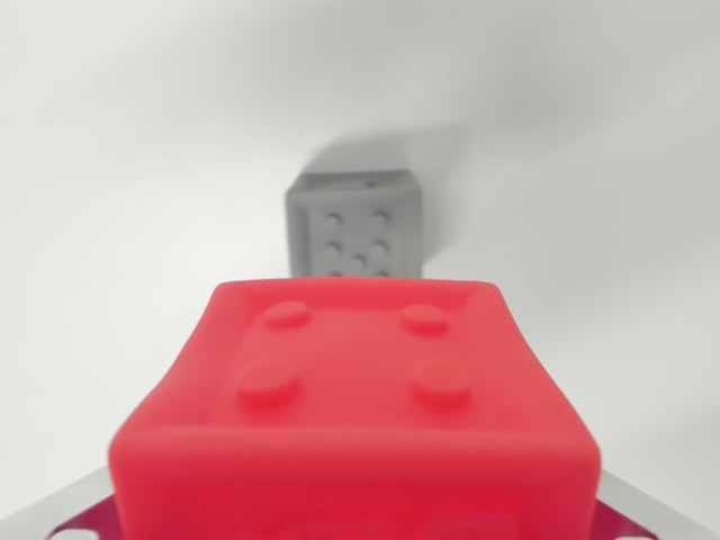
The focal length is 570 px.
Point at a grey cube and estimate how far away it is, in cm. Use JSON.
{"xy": [353, 222], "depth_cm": 23.4}
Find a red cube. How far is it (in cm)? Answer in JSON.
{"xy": [341, 460], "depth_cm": 6.6}
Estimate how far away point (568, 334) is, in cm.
30.1
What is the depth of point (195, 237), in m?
0.287
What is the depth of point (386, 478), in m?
0.066
